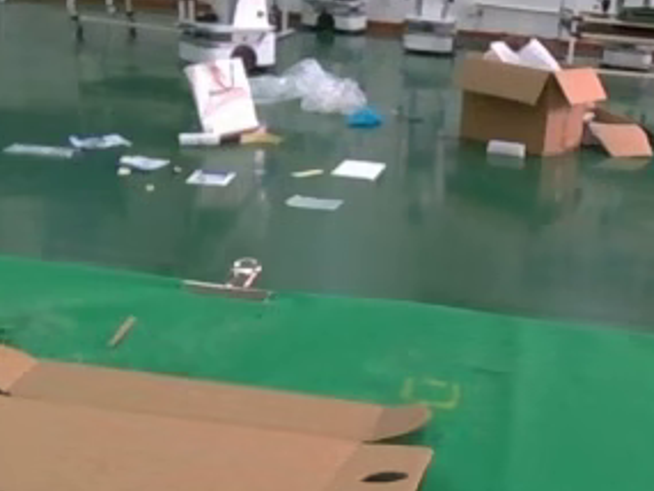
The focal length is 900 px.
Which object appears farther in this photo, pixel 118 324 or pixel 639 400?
pixel 118 324

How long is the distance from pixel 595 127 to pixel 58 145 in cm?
240.0

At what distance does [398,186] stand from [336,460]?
3136 mm

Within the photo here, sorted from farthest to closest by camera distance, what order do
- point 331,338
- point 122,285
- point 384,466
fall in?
point 122,285 → point 331,338 → point 384,466

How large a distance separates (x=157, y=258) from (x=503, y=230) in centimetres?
119.7

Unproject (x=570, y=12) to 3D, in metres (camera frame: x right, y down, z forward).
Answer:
(1.551, -1.489, 5.735)

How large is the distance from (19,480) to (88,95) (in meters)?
4.47

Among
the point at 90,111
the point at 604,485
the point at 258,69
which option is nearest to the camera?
the point at 604,485

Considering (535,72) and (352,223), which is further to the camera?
(535,72)

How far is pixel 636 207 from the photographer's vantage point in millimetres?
3524

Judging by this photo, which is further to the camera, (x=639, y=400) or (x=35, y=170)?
(x=35, y=170)

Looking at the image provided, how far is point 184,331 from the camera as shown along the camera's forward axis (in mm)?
703

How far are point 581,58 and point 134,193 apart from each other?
3.54 meters

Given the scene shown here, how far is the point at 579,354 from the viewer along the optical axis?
678 mm

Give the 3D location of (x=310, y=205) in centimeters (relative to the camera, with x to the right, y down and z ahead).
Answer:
(-4.9, -14.1, 336.1)

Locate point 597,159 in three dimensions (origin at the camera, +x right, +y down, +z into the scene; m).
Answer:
(1.263, -0.408, 4.131)

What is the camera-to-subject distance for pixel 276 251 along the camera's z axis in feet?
9.64

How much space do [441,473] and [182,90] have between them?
180.49 inches

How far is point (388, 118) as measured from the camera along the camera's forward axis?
4622 mm

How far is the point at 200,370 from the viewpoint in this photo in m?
0.64

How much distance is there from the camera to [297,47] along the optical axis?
6.07 m

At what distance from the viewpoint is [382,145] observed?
4.16 metres

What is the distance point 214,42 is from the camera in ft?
18.23
